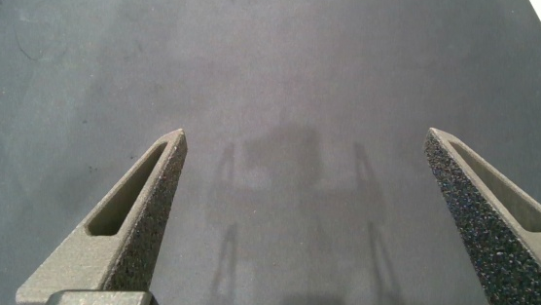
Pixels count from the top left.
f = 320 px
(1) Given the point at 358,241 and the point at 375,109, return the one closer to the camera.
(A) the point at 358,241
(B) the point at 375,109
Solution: (A) the point at 358,241
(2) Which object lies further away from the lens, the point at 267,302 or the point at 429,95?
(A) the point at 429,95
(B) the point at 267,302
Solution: (A) the point at 429,95
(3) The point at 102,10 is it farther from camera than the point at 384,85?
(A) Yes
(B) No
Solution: (A) Yes
